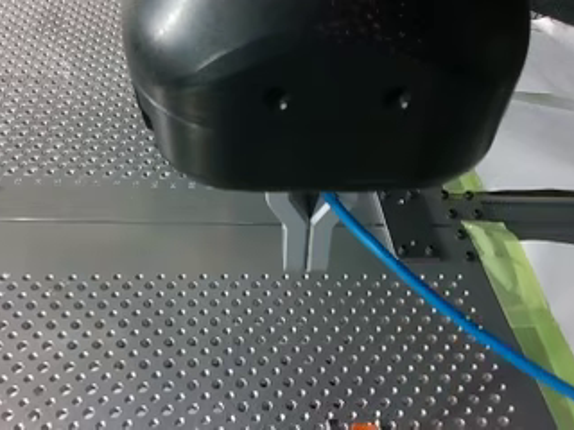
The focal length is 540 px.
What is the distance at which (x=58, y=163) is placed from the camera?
0.590m

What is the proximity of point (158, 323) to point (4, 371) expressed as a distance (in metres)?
0.127

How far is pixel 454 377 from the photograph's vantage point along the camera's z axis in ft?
1.591

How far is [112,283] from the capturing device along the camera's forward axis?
49.8 cm

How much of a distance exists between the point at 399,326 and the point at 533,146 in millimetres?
368

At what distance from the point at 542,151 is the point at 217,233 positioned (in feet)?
1.480

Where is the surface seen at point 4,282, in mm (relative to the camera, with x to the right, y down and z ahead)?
(-254, 61, 482)

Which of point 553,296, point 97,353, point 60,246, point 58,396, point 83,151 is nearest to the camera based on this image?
point 58,396

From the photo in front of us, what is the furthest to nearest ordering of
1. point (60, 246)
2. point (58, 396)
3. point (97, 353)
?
point (60, 246) > point (97, 353) > point (58, 396)

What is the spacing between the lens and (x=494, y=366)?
19.62 inches

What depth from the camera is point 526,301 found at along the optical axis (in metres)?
0.554

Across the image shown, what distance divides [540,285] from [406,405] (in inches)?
8.37

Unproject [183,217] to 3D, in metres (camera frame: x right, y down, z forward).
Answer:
(-0.108, 0.003, 0.564)

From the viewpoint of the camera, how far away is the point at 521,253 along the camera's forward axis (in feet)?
1.937

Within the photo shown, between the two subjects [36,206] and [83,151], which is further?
[83,151]

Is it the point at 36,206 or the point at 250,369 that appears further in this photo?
the point at 36,206

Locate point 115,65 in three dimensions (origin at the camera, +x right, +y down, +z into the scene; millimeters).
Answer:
(-227, -199, 723)

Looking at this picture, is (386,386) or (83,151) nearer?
(386,386)

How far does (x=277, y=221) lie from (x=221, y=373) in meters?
0.185

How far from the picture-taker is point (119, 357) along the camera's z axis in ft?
1.477

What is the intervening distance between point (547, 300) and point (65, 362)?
46.2cm

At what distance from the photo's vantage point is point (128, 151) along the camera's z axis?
0.618 meters

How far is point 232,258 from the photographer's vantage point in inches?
21.16
